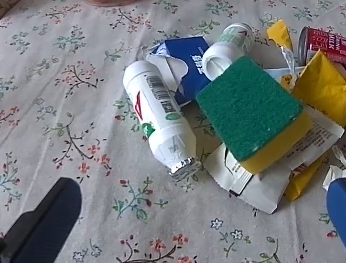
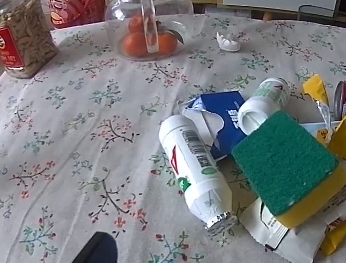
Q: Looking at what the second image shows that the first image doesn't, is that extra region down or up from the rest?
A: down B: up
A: B
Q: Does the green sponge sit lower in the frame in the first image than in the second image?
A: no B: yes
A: A
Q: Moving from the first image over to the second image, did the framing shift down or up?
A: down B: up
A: B
